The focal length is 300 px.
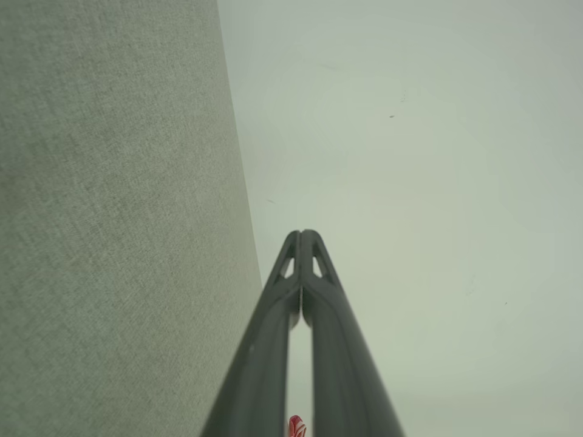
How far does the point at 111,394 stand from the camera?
188 mm

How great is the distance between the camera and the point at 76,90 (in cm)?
17.0

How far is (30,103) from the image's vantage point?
142 mm

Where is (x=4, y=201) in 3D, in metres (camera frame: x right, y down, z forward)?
(-0.128, -0.008, 0.128)

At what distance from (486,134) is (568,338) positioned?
1.687 feet

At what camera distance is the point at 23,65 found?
0.453ft

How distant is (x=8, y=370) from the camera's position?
12.7 cm

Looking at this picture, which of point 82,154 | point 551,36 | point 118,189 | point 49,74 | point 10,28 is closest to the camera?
point 10,28

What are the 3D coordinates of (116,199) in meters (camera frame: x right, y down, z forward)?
(-0.118, -0.013, 0.199)

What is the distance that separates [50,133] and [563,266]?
0.78m

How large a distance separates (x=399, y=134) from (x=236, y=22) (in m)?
0.32

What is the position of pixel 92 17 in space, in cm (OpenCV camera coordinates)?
(-12.6, -12.7, 18.5)

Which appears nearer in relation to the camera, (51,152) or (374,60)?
(51,152)

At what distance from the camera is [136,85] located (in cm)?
22.3

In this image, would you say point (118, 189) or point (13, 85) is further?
point (118, 189)

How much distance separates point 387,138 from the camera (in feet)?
1.64

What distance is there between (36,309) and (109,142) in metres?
0.11

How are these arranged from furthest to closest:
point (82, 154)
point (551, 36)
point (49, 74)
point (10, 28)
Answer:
point (551, 36)
point (82, 154)
point (49, 74)
point (10, 28)

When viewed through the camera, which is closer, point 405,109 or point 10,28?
point 10,28

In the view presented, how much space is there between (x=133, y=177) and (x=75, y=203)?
0.06 m

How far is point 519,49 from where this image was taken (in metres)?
0.42

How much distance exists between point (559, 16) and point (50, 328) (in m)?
0.67

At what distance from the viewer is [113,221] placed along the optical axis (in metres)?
0.20
